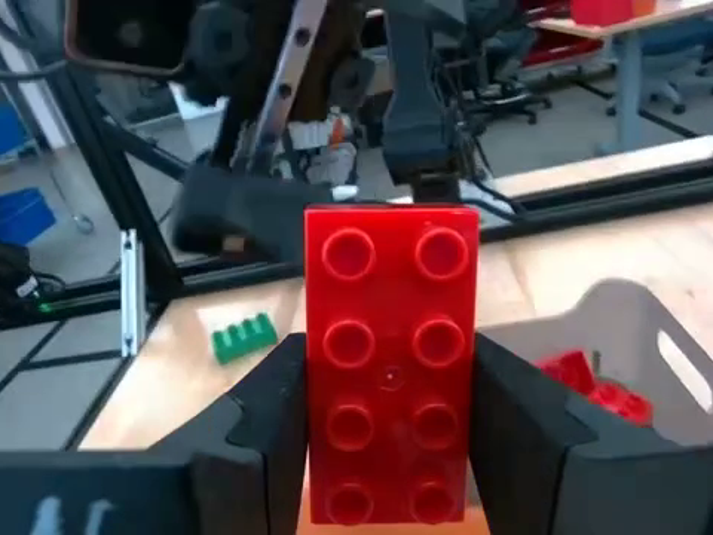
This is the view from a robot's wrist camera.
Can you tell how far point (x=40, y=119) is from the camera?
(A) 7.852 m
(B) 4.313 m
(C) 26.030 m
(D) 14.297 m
B
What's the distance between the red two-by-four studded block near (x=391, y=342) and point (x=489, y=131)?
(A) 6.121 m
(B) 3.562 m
B
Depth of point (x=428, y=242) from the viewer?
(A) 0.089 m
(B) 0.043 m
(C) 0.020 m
A
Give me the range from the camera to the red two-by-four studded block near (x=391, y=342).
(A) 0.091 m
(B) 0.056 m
A
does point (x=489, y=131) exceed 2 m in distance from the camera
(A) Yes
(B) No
A
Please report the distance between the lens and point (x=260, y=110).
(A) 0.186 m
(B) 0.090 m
A
